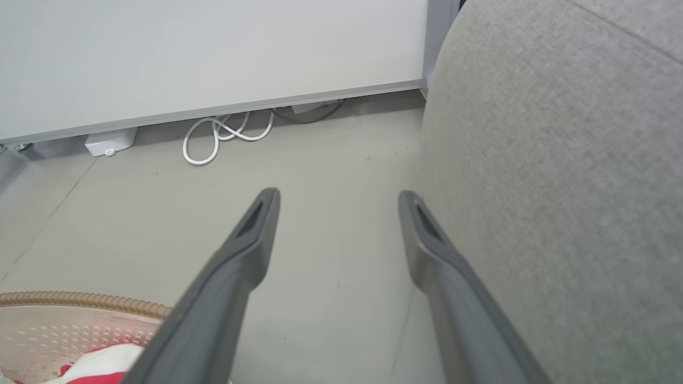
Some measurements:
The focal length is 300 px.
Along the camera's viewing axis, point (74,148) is 700 mm out.
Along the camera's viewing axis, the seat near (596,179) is 105 mm out.
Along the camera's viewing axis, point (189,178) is 584 mm out.
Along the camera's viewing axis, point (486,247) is 175 mm out.
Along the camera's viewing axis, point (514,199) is 147 mm out.
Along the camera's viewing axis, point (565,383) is 111 mm out.
